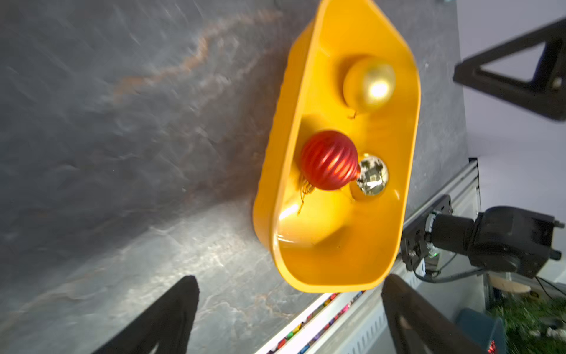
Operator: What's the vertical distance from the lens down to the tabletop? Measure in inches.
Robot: 7.2
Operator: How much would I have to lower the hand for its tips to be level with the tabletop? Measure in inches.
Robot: 4.0
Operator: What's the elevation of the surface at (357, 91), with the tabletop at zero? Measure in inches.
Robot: 1.5
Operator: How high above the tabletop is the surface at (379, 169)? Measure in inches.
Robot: 2.2
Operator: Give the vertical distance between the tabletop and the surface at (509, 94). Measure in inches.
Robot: 5.8
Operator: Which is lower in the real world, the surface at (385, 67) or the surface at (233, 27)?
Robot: surface at (233, 27)
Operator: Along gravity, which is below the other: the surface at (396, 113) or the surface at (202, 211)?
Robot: surface at (202, 211)
